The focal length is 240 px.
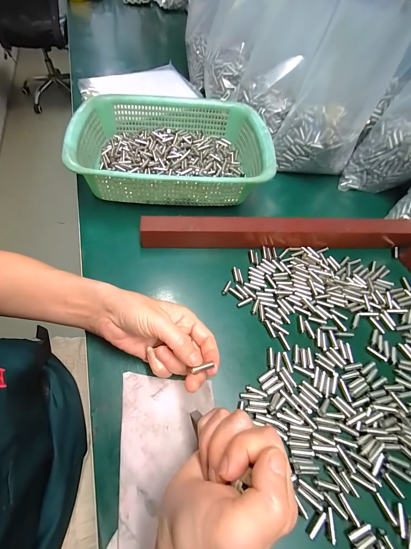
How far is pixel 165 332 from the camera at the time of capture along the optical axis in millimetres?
210

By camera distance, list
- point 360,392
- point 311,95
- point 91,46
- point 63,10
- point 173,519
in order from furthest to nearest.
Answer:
point 63,10 → point 91,46 → point 311,95 → point 360,392 → point 173,519

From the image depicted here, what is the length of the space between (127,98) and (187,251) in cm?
29.9

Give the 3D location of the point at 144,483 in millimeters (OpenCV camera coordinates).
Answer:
(-53, 173, 206)

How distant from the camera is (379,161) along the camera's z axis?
0.411 meters

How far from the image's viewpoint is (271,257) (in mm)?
348

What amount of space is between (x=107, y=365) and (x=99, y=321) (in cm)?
5.5

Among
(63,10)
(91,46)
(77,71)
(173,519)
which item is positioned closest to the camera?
(173,519)

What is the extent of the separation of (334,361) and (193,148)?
37.7 cm

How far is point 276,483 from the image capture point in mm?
135

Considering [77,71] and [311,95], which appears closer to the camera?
[311,95]

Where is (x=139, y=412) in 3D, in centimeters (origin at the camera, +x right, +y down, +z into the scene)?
(-6.5, 13.1, 23.2)

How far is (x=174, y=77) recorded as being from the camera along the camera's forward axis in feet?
1.854

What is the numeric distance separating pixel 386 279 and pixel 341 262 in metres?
0.058

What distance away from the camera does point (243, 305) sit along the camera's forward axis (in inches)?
12.05

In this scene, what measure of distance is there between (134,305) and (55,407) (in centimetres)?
21.5

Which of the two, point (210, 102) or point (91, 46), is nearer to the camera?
point (210, 102)

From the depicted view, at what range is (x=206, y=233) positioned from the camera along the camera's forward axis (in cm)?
31.6

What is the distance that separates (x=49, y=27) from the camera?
134.3 cm

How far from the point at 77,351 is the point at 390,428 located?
426 mm

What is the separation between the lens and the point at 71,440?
307 millimetres

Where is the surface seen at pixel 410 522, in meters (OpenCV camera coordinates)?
(0.162, 0.198, 0.226)

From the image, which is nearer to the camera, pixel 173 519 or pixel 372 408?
pixel 173 519
